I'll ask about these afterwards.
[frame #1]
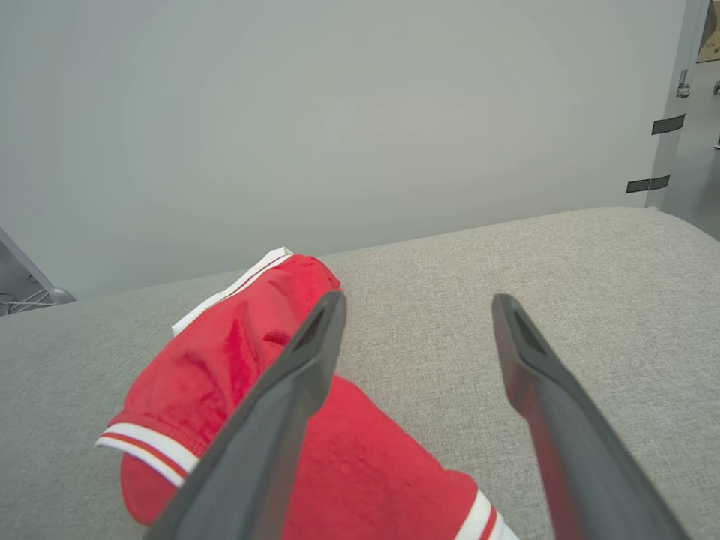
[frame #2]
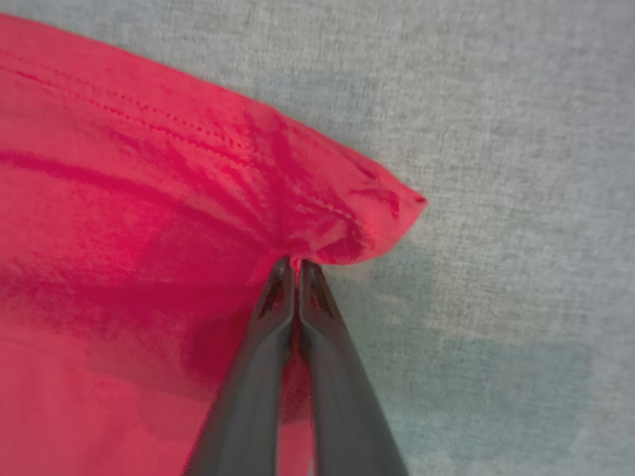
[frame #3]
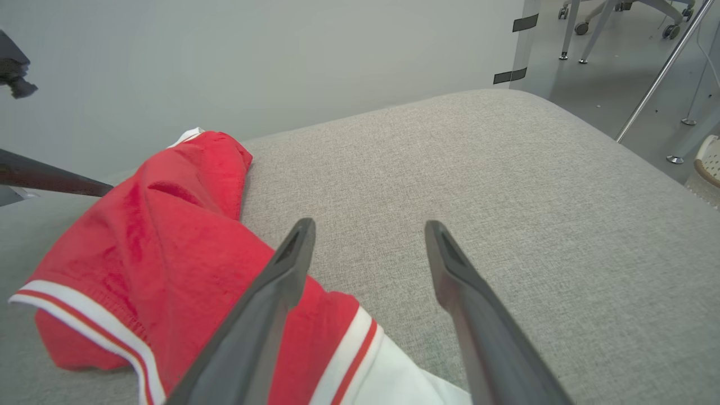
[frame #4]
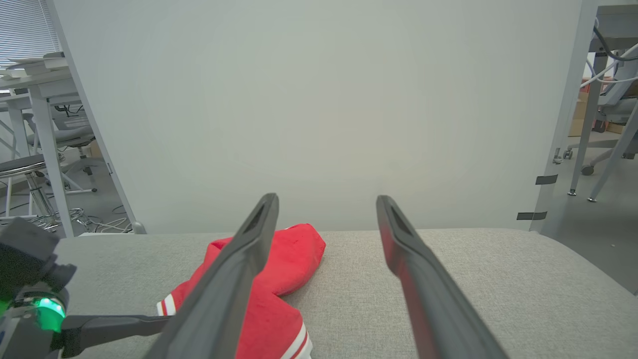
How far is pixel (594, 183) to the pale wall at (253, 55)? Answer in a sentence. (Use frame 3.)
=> Taking depth into account, pixel (594, 183) and the pale wall at (253, 55) are 52.6cm apart.
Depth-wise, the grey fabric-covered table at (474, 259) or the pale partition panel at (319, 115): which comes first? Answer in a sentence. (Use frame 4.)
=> Between the grey fabric-covered table at (474, 259) and the pale partition panel at (319, 115), the one closer to the camera is the grey fabric-covered table.
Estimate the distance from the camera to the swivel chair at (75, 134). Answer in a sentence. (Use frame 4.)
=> The swivel chair at (75, 134) appears at a camera distance of 203.0cm.
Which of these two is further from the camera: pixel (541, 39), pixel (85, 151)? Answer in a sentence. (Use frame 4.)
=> Of pixel (541, 39) and pixel (85, 151), the more distant from the viewpoint is pixel (85, 151).
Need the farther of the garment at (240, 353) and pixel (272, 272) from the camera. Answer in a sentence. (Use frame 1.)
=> Of the garment at (240, 353) and pixel (272, 272), the camera is farther from pixel (272, 272).
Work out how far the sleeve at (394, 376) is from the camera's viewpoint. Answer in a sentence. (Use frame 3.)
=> The camera depth at the sleeve at (394, 376) is 11.7cm.
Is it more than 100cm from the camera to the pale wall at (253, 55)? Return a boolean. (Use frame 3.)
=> false
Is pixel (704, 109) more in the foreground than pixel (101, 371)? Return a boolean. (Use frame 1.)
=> false
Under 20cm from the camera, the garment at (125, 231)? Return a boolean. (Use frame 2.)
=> true
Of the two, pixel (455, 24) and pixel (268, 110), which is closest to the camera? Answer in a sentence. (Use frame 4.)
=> Comparing how far pixel (455, 24) and pixel (268, 110) are from the camera, the nearer is pixel (455, 24).
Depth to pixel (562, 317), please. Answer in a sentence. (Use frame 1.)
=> Seen from the camera, pixel (562, 317) lies at a depth of 27.1cm.
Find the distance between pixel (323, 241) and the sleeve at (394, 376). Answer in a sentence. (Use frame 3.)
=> From pixel (323, 241) to the sleeve at (394, 376) it is 11.2cm.
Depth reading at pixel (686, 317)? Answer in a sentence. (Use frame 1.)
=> The depth of pixel (686, 317) is 24.4cm.
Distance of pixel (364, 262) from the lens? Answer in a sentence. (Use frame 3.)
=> In camera coordinates, pixel (364, 262) has a depth of 19.2cm.
